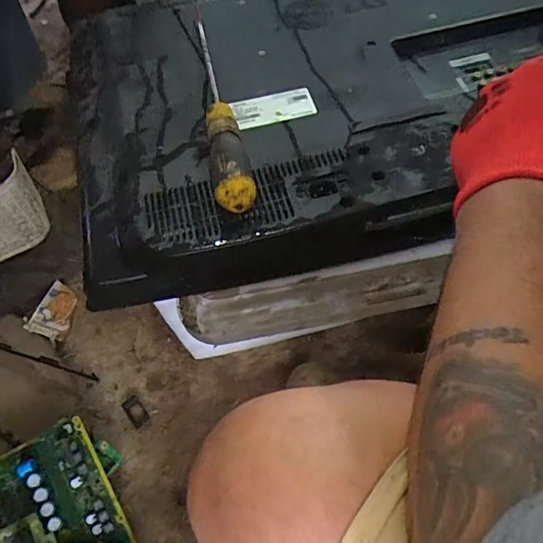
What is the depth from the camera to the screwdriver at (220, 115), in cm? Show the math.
Opposite edges: (197, 25), (244, 212)
Real size parallel to the image plane ~ 18.7 cm
Apparent size = sqrt((244 - 197)**2 + (212 - 25)**2) = 193 px
Focal length ~ 470 px
Depth = focal length * real size / apparent size = 470 * 18.7 / 193 = 45.5 cm
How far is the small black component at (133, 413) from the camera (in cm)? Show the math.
Opposite edges: (126, 397), (144, 425)
Real size parallel to the image plane ~ 5.1 cm
Apparent size = sqrt((144 - 126)**2 + (425 - 397)**2) = 33 px
Depth = focal length * real size / apparent size = 470 * 5.1 / 33 = 72.6 cm
